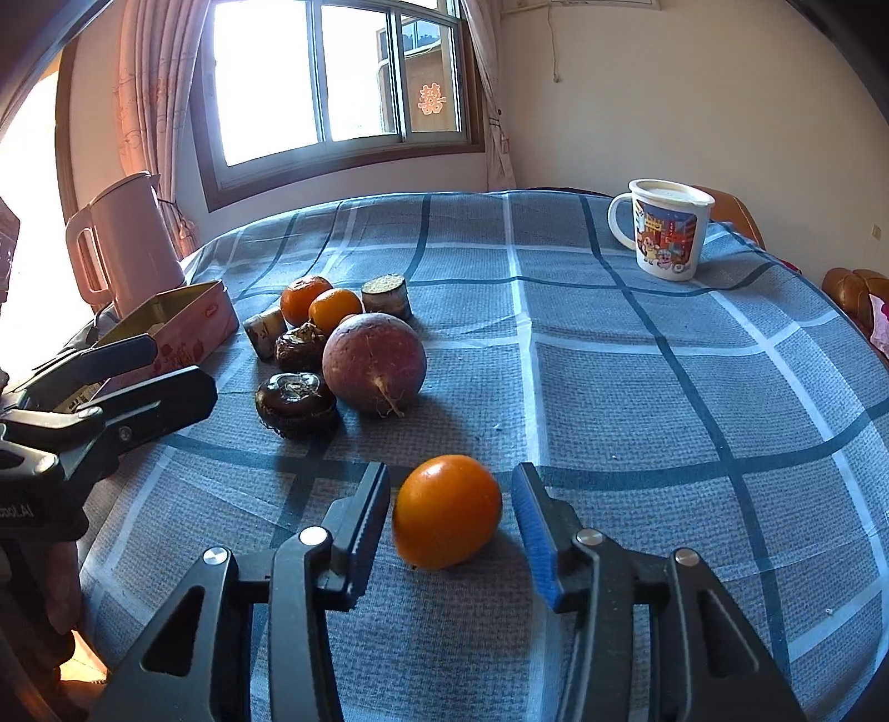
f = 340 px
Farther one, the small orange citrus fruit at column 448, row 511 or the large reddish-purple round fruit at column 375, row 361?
the large reddish-purple round fruit
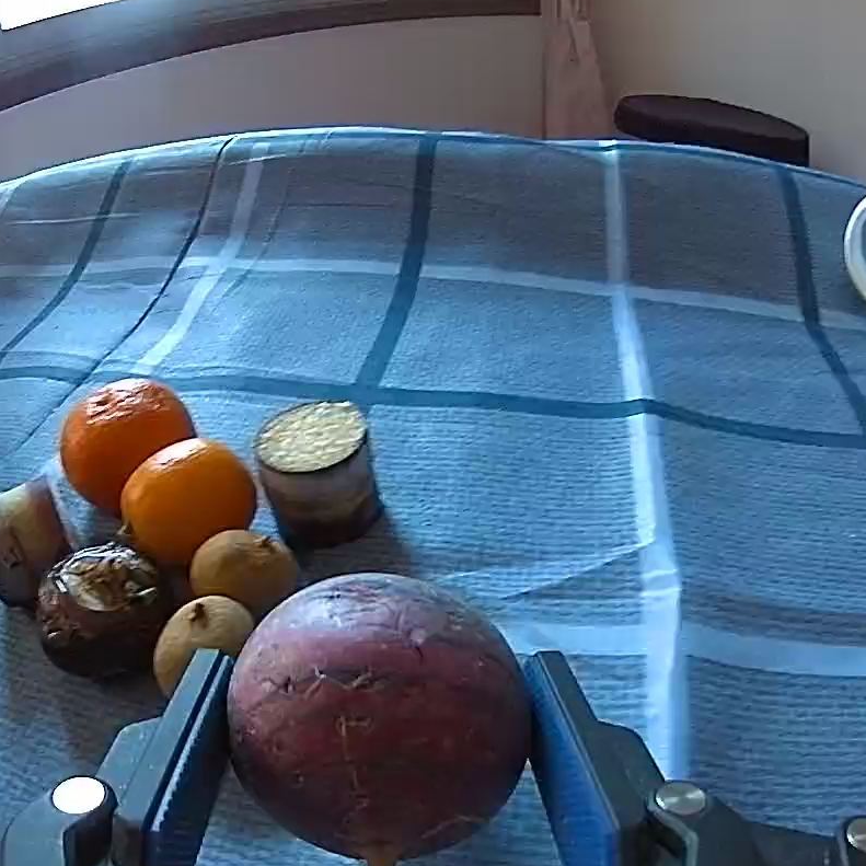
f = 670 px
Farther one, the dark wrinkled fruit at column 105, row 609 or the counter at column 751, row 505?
the counter
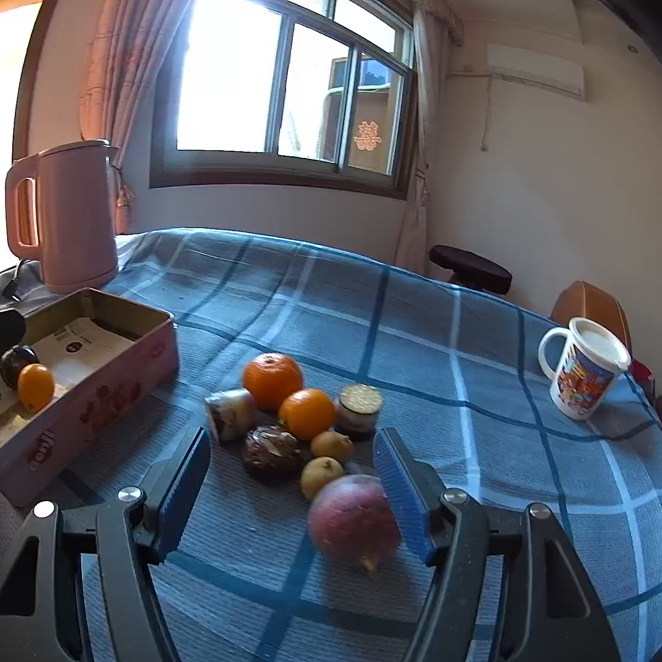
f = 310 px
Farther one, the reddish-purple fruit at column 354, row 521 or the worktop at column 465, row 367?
the worktop
